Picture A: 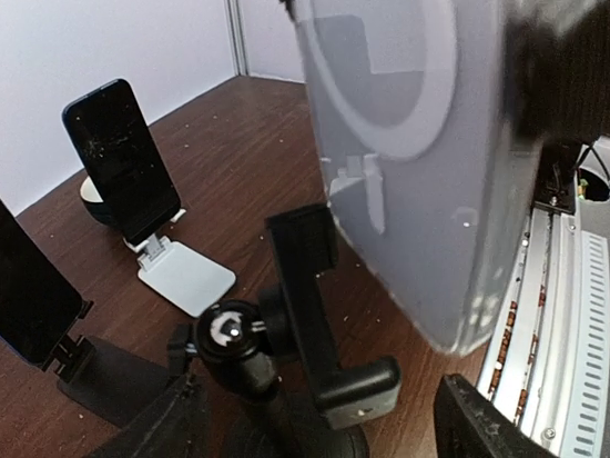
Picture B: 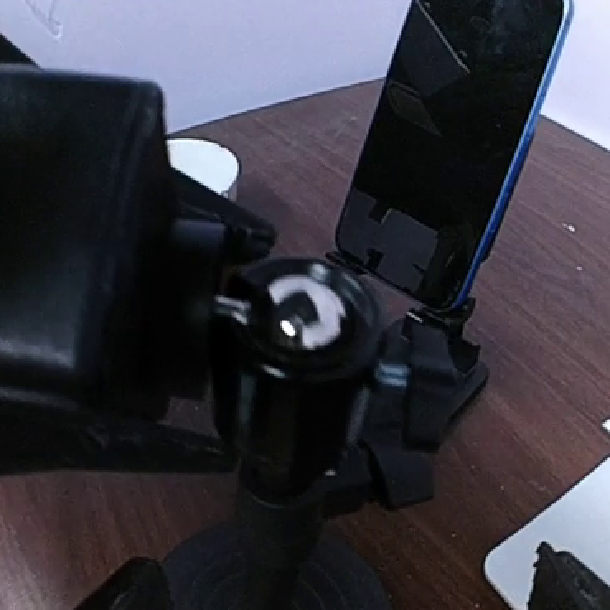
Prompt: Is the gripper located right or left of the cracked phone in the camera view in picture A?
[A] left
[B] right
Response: [B]

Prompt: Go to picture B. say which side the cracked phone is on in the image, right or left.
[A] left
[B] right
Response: [B]

